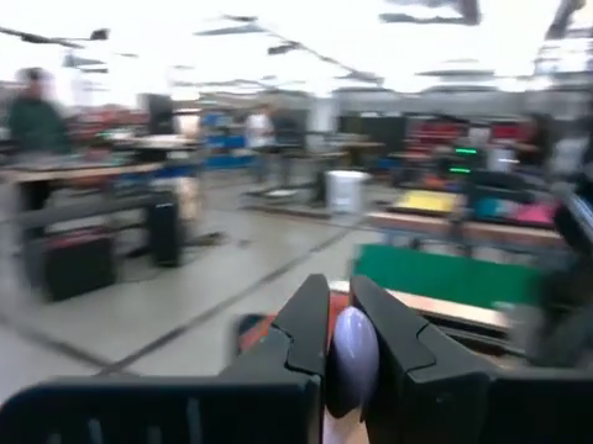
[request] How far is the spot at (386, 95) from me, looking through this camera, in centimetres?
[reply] about 532.1 cm
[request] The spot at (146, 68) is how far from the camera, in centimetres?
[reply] about 512.2 cm
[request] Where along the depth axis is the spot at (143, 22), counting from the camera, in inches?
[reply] about 193.9 in
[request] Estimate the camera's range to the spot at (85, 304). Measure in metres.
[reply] about 2.741 m
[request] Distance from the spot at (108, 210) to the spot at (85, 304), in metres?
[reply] about 1.037 m
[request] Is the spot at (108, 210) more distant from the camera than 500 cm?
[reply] nope
